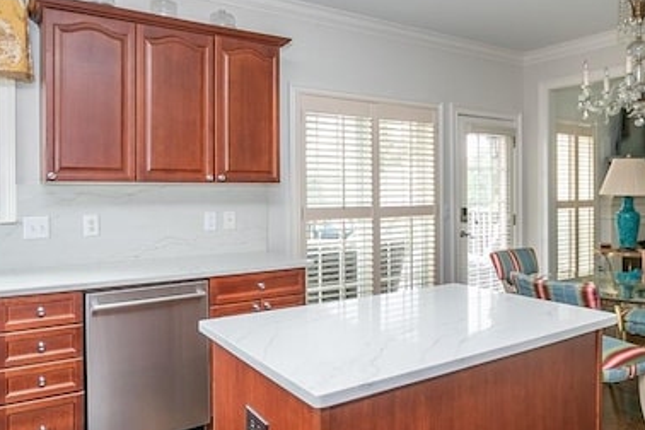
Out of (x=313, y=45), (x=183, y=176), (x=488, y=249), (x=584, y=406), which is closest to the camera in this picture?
(x=584, y=406)

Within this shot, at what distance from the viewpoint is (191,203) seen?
3387 mm

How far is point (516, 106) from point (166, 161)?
362 cm

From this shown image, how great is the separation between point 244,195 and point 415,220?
152 cm

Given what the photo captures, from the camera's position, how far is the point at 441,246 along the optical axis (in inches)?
181

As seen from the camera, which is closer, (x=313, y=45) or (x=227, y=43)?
(x=227, y=43)

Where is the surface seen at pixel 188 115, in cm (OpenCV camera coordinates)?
(-76, -57, 302)

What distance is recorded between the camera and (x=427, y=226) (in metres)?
4.49

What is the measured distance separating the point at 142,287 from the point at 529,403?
6.03 ft

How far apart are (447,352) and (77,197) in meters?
2.37

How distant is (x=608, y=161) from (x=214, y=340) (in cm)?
591

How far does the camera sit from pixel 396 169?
429 cm

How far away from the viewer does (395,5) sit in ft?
12.5

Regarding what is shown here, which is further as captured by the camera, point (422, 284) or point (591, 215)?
point (591, 215)

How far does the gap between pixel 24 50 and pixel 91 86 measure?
1.25ft

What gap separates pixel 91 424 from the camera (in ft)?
8.50

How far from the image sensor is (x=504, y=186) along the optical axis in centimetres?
512

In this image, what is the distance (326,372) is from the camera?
1272 millimetres

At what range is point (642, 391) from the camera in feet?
9.61

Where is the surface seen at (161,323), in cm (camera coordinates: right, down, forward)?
(-81, 54, 272)

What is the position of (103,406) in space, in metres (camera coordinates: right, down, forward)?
(-1.05, 0.91, 2.61)

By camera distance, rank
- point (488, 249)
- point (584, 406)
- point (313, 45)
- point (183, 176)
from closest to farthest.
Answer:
point (584, 406)
point (183, 176)
point (313, 45)
point (488, 249)

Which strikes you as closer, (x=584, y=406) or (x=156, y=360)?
(x=584, y=406)
